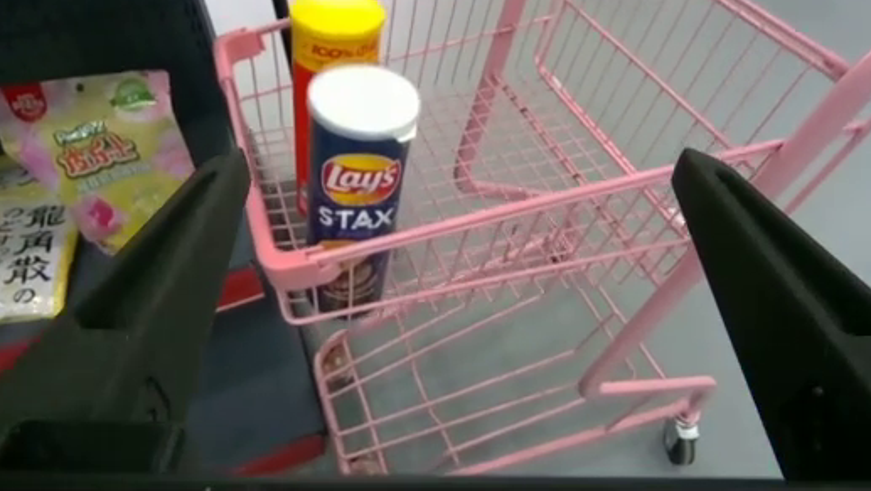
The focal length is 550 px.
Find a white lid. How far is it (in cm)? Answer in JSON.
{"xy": [363, 100], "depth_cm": 31.4}
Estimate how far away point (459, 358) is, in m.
1.068
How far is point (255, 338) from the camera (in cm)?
97.8
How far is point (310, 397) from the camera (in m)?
0.919
